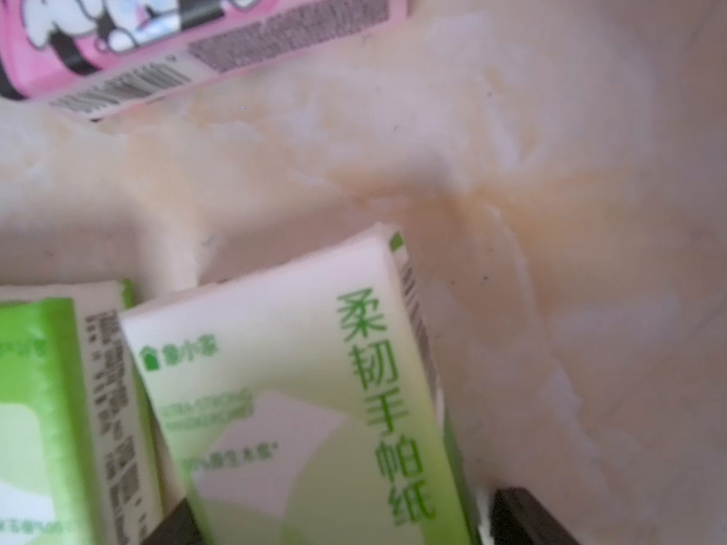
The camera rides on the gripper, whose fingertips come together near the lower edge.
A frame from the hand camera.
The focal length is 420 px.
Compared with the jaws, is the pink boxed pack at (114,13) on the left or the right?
left

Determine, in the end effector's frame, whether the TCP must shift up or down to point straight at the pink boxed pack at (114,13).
up

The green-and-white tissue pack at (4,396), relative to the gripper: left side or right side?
left

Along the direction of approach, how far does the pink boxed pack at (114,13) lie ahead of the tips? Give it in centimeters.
1.7

